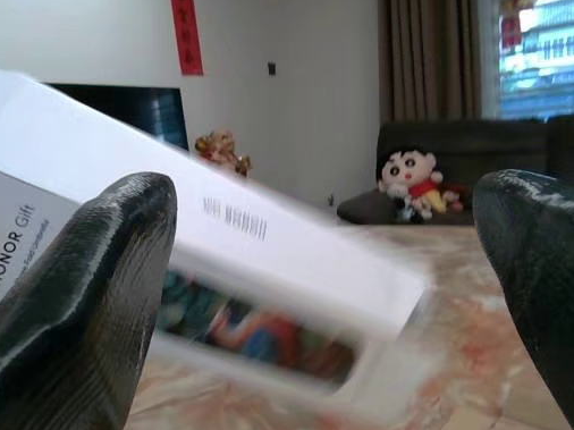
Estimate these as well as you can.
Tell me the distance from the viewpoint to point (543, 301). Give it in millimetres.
Estimated at 80 millimetres.
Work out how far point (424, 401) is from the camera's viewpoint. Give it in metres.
Roughly 0.39 metres from the viewpoint.
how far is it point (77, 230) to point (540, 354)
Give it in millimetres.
That's roughly 80 millimetres.
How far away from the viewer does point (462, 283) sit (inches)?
25 inches, roughly.
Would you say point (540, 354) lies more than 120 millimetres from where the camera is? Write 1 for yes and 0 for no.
0
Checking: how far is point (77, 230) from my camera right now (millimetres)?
That's 66 millimetres.
